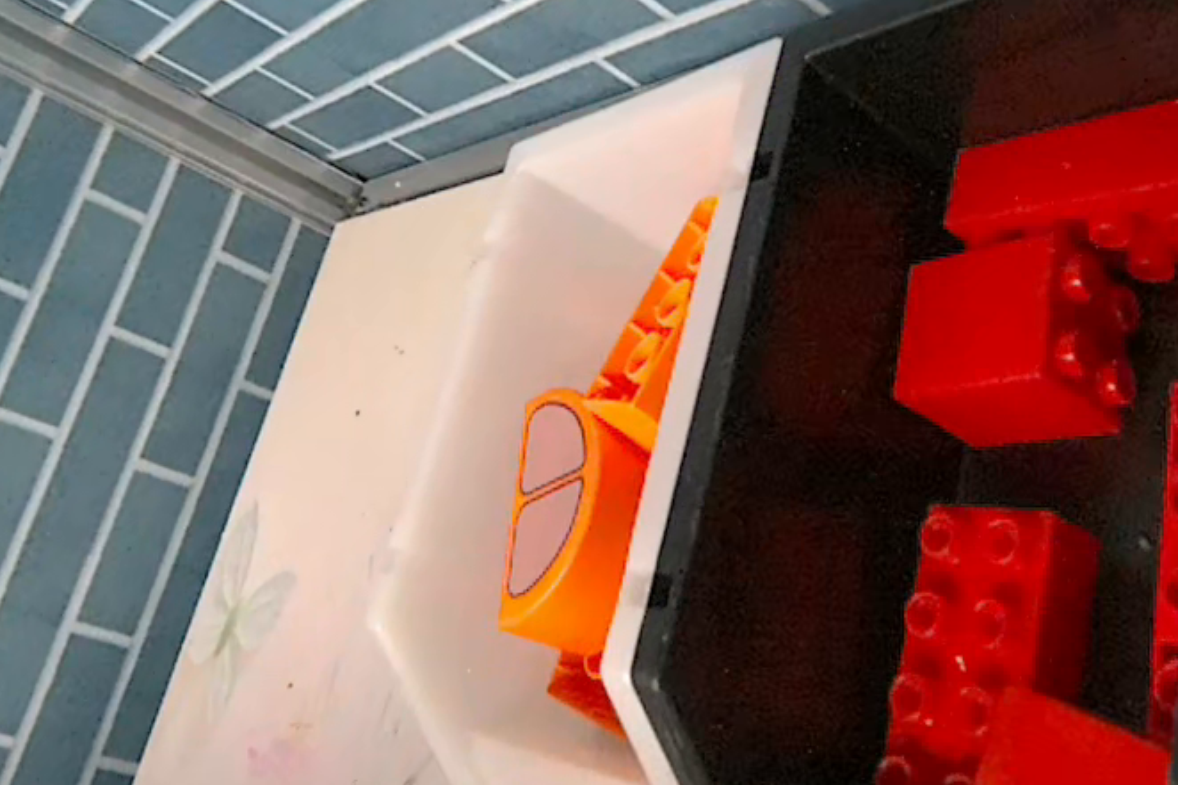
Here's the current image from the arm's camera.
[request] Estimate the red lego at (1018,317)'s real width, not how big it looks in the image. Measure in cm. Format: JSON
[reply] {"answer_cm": 5}
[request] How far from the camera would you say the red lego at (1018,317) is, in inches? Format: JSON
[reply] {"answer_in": 10}
